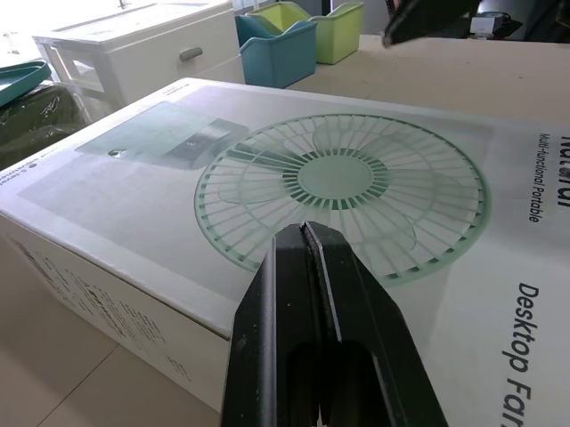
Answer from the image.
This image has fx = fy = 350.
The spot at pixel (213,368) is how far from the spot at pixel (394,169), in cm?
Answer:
10.0 centimeters
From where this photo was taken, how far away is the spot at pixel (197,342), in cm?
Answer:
10.9 centimeters
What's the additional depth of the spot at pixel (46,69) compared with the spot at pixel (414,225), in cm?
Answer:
21.8 centimeters
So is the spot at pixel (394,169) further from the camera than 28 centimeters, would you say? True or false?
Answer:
false
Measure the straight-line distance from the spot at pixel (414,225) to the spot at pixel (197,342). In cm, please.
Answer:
7.9 centimeters
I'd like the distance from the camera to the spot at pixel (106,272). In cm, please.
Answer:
11.4 centimeters
